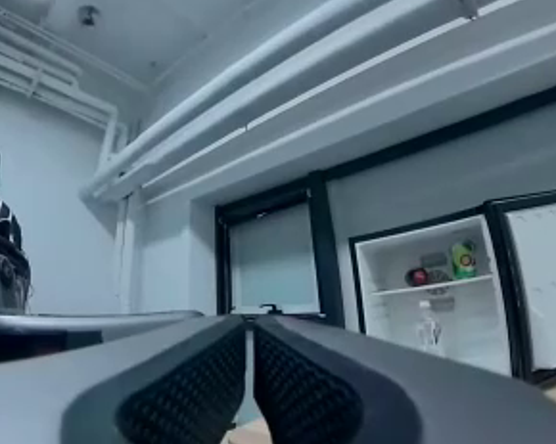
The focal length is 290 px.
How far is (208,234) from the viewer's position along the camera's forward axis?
2.182m

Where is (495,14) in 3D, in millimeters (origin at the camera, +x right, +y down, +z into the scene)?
(952, -838, 884)

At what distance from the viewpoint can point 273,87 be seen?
1.278 metres

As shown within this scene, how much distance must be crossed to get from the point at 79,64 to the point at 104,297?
86.18 inches

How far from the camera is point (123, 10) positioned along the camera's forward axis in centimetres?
180.7

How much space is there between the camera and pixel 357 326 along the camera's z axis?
150.1 centimetres

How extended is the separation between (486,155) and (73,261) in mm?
2933

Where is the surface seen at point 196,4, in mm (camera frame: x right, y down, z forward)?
(-642, -1736, 1868)

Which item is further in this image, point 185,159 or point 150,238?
point 150,238

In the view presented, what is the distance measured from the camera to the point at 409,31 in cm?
97.4

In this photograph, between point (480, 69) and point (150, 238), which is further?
point (150, 238)

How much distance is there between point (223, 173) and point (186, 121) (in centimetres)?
53.9

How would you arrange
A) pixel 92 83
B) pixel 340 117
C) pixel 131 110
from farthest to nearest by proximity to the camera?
pixel 131 110 > pixel 92 83 > pixel 340 117

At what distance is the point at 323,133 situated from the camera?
4.918 feet

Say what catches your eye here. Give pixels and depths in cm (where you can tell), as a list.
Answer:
- green can [466,261]: 76.4 cm
- clear bottle [428,310]

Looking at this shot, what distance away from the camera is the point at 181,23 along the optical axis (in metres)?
2.021

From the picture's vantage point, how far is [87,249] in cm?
222.6

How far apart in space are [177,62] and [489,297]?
2890mm
